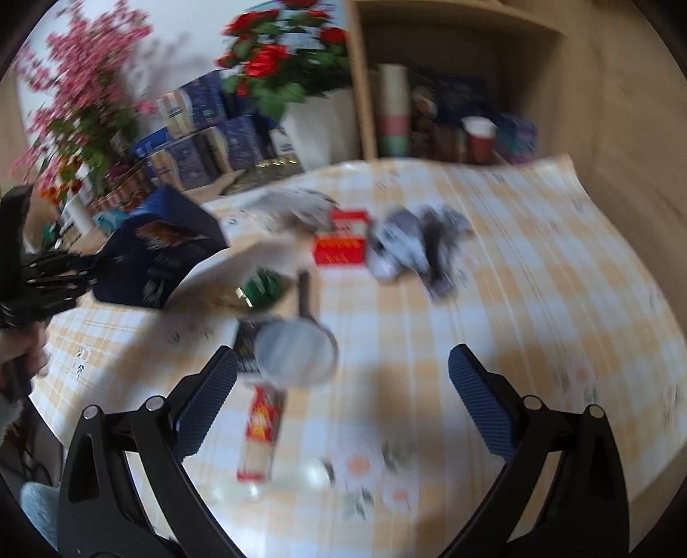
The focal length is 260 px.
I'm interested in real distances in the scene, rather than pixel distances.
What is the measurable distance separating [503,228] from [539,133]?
0.382 m

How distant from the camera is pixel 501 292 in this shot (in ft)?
0.785

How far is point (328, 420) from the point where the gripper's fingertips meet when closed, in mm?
92

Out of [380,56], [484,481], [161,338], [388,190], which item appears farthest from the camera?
[380,56]

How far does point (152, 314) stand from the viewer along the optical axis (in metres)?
0.290

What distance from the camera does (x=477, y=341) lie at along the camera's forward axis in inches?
8.18

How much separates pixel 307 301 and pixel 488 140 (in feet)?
1.598

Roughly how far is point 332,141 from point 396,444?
502 mm

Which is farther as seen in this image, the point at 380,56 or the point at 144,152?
the point at 144,152

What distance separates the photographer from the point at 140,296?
24.4cm

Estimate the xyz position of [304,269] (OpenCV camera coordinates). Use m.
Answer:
(-0.046, -0.007, 0.308)

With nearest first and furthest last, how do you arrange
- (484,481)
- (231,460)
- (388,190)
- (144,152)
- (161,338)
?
(484,481) < (231,460) < (161,338) < (388,190) < (144,152)

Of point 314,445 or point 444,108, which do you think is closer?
point 314,445

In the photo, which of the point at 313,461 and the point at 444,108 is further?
the point at 444,108

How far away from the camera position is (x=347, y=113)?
1.474 feet

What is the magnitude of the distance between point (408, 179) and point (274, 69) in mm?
296

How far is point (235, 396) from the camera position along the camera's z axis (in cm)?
20.2

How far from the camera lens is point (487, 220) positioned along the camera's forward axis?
0.327 m

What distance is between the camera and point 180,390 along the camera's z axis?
0.232ft

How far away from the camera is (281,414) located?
0.610ft

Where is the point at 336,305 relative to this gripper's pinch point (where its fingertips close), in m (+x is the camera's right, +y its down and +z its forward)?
(-0.009, -0.006, 0.133)

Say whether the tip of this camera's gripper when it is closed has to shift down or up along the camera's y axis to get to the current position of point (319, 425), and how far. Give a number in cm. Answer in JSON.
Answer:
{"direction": "down", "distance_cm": 7.9}

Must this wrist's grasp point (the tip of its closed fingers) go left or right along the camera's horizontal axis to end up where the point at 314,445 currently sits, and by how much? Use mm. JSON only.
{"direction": "left", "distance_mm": 23}

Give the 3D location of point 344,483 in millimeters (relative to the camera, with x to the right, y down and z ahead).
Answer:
(0, 146, 144)

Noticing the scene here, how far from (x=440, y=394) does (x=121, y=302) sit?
0.340m

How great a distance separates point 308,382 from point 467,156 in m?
0.540

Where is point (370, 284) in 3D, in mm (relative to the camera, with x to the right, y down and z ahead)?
(28, 10, 276)
